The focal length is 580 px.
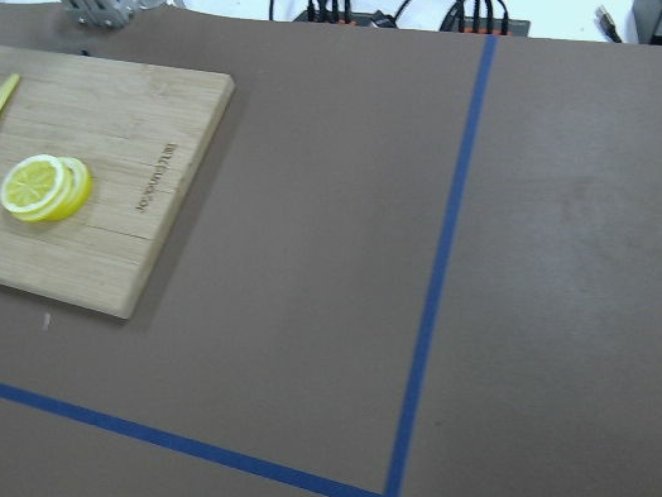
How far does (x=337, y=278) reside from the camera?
441mm

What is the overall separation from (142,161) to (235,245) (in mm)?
120

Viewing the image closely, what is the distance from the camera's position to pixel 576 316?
1.295 ft

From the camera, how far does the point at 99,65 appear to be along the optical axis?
0.575 m

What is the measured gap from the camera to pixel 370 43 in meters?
0.538

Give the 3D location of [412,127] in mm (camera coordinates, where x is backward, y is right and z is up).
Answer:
(-489, 68, 102)

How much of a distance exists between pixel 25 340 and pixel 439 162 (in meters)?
0.361

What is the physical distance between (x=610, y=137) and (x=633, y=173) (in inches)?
1.43

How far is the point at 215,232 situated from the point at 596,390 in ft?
0.994

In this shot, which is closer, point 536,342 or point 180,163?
point 536,342

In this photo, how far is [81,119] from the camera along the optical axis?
1.789ft

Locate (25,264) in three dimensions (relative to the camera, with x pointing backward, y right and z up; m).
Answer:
(-0.483, -0.252, -0.014)

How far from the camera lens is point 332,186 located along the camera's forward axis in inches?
18.82

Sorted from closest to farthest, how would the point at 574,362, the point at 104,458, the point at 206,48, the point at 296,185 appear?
1. the point at 574,362
2. the point at 104,458
3. the point at 296,185
4. the point at 206,48

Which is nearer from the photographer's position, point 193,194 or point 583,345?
point 583,345

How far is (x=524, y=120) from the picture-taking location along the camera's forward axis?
18.54 inches

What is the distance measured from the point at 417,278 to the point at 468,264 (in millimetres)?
38

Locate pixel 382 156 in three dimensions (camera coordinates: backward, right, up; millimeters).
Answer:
(-482, 42, 76)

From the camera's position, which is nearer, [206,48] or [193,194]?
[193,194]

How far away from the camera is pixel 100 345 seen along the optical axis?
1.490 feet

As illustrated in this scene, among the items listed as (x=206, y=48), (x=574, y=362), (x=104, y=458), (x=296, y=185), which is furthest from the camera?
(x=206, y=48)

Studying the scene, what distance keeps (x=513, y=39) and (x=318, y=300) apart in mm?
288

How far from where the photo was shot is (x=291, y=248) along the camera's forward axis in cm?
46.0
